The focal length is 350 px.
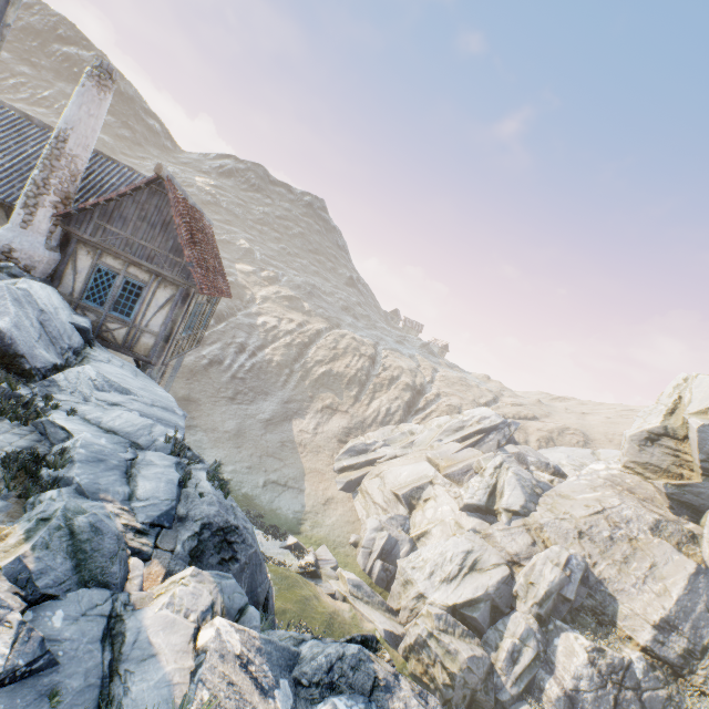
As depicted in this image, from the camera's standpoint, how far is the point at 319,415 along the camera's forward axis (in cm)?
3838

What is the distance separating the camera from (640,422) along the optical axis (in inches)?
1000

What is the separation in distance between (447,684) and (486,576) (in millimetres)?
6134

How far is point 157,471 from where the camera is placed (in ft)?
20.2

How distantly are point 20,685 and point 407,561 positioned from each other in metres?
21.8

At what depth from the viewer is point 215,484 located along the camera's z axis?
6785mm

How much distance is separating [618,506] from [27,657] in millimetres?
27671

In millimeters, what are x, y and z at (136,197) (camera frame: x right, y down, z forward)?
(-6990, -5033, 11383)

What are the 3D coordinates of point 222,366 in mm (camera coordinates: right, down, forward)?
(-13957, 1226, 37375)

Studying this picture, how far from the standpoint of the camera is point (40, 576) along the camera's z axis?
3336 mm

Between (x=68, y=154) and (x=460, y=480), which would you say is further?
(x=460, y=480)

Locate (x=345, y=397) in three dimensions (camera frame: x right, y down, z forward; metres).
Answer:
(-1.14, 5.15, 42.81)

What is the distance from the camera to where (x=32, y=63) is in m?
73.6

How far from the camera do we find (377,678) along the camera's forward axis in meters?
4.07

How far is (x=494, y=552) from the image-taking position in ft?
70.7

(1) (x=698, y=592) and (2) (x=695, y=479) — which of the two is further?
(2) (x=695, y=479)

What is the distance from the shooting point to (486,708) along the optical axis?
1535cm

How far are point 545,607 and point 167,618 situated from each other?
20.7 meters

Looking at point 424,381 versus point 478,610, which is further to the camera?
point 424,381

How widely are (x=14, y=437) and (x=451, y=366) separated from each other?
244 ft

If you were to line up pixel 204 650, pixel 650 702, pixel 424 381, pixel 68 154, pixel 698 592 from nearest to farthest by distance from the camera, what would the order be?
1. pixel 204 650
2. pixel 68 154
3. pixel 650 702
4. pixel 698 592
5. pixel 424 381

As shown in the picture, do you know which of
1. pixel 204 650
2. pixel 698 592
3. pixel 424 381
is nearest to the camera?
pixel 204 650

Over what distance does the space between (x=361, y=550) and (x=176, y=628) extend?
22.2 metres
